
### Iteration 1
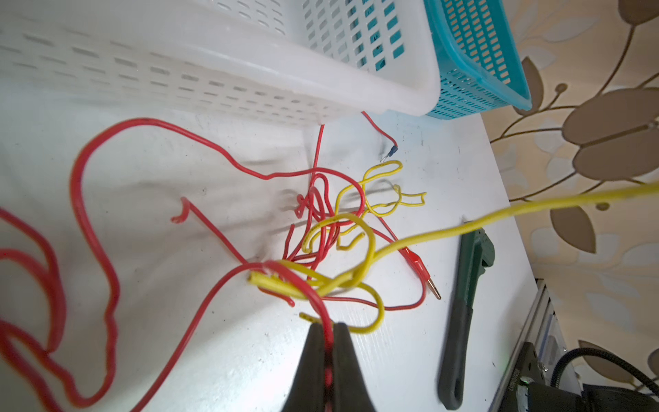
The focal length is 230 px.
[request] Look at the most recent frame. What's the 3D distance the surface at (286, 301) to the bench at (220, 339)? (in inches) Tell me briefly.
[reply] Around 1.8 inches.

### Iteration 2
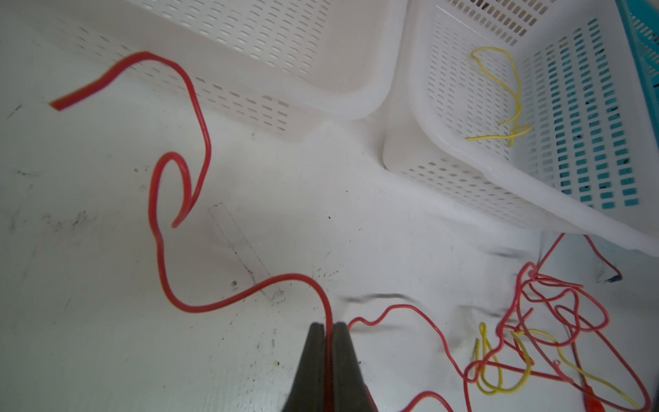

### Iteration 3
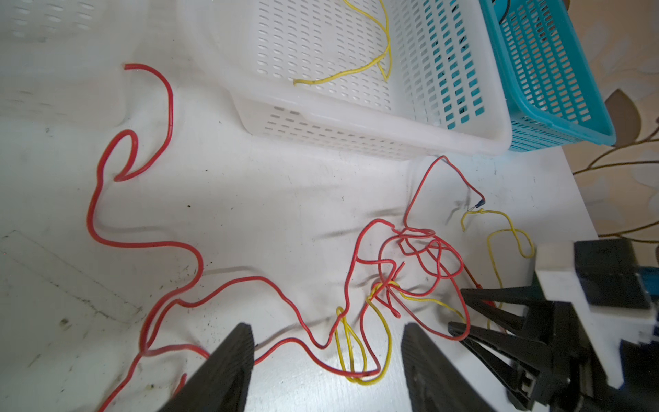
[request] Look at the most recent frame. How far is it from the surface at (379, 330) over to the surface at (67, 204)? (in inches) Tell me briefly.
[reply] Around 10.2 inches, point to point.
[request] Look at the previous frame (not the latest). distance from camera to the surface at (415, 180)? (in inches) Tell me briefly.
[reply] About 9.1 inches.

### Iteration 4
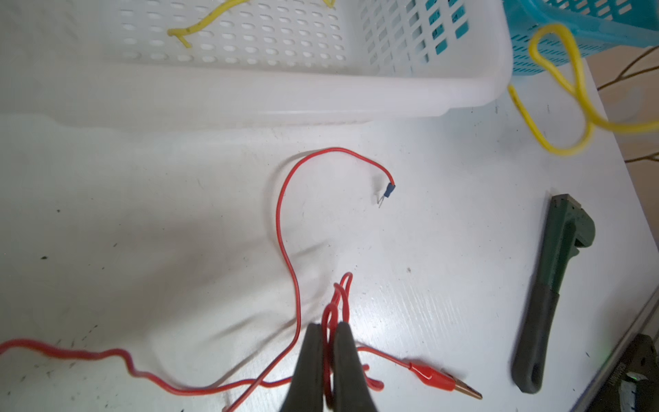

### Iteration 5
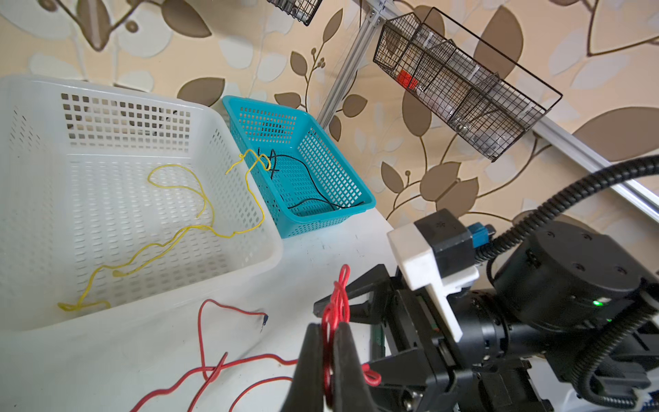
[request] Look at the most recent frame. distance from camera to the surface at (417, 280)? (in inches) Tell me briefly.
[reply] 5.6 inches from the camera.
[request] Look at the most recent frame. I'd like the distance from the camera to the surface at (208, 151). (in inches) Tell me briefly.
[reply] Somewhere near 18.1 inches.
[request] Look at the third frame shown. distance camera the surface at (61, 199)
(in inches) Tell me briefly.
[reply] Around 6.0 inches.
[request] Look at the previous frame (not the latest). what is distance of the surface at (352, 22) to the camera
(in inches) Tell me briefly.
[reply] Looks like 8.5 inches.
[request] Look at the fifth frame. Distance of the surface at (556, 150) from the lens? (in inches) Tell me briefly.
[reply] That's 19.7 inches.
